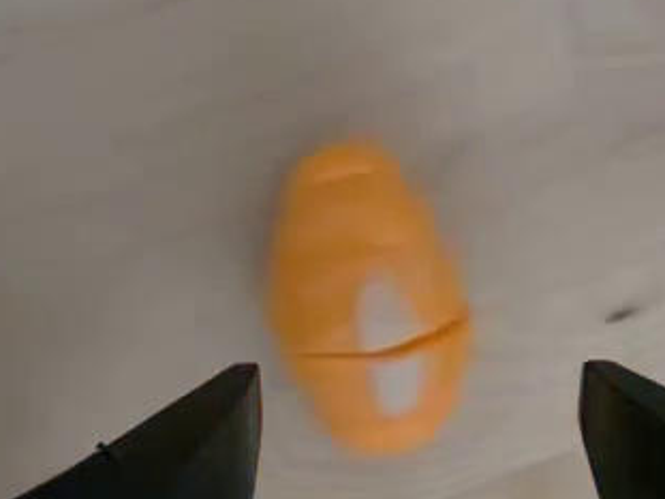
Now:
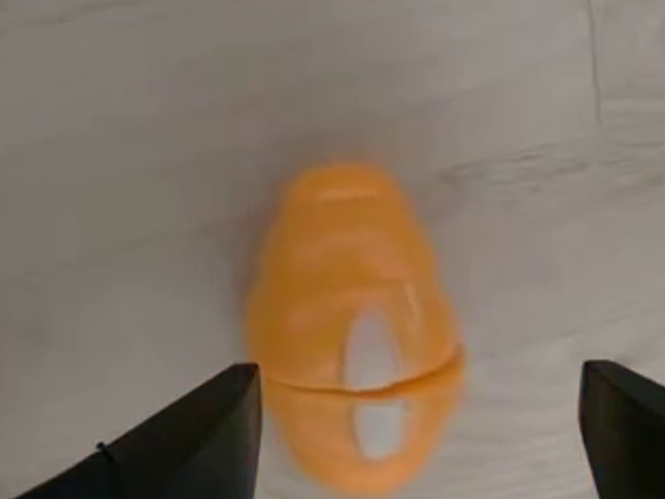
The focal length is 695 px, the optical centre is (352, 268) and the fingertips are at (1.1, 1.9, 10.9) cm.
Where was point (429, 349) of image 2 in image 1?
[437, 308]
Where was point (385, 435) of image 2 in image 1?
[403, 393]
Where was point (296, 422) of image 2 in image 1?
[314, 388]
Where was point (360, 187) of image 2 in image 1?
[355, 164]
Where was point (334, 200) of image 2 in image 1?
[331, 179]
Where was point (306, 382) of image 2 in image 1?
[321, 348]
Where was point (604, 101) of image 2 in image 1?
[585, 60]
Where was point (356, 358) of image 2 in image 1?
[366, 322]
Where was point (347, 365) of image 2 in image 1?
[358, 328]
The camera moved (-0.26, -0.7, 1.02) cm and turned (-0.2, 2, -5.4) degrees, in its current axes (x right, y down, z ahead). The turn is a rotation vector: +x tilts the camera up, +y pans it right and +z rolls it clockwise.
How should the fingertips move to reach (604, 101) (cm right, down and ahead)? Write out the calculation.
Match in image 1: (585, 60)
Lens distortion: small
Corrected for the turn = (585, 60) rotated by (0.2, -2, 5.4) degrees = (577, 81)
Shift in x = 577 − 604 = -27 px
Pixels from centre = 577 − 352 = 225 px
Depth = (focal length × move right − pixels from centre × move ahead) ÷ shift = (695 × (-0.26) − 225 × 1.02) ÷ (-27) = (-180.7 − 229.5) ÷ (-27) = -410.2 ÷ (-27) = 15.2 cm
Right of the camera = (x − centre x) × depth ÷ focal length = (604 − 352) × 15.2 ÷ 695 = 5.5 cm
Down from the camera = (y − centre y) × depth ÷ focal length = (101 − 268) × 15.2 ÷ 695 = -3.7 cm
Offset = (right, down, depth) − fingertips = (5.5, -3.7, 15.2) − (1.1, 1.9, 10.9) = (4.4, -5.6, 4.3) cm
Between the fingers? no
